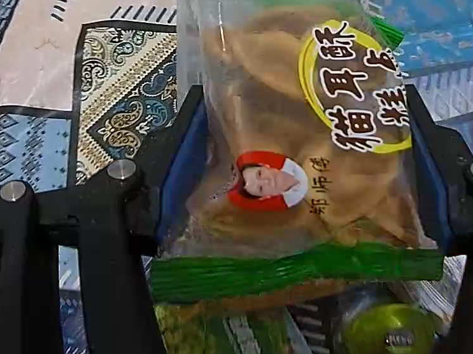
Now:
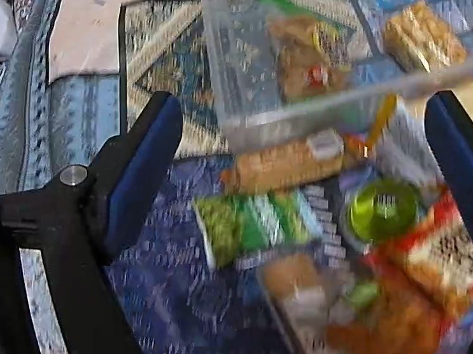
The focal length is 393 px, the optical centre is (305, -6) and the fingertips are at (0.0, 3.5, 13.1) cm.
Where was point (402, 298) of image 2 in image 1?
out of view
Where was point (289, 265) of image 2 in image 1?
out of view
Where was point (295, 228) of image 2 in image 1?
[280, 353]
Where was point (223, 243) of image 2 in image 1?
out of view
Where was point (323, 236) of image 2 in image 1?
out of view
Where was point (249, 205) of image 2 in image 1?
[223, 326]
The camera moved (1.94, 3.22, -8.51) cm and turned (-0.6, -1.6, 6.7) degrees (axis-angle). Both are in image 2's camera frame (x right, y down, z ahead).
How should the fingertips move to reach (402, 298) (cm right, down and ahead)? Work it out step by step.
Match in image 1: out of view, so can't triangulate
Depth by eye: about 17.4 cm
Right of the camera: about 5.7 cm
Down from the camera: about 17.9 cm
Offset = (right, down, depth) - fingertips = (5.7, 17.9, 17.4) - (0.0, 3.5, 13.1) = (5.7, 14.4, 4.3) cm
Between the fingers? no
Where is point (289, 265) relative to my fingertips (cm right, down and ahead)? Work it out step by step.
Match in image 1: out of view, so can't triangulate
Depth by eye: about 19.2 cm
Right of the camera: about -1.0 cm
Down from the camera: about 16.1 cm
Offset = (right, down, depth) - fingertips = (-1.0, 16.1, 19.2) - (0.0, 3.5, 13.1) = (-1.0, 12.6, 6.1) cm
Between the fingers? no
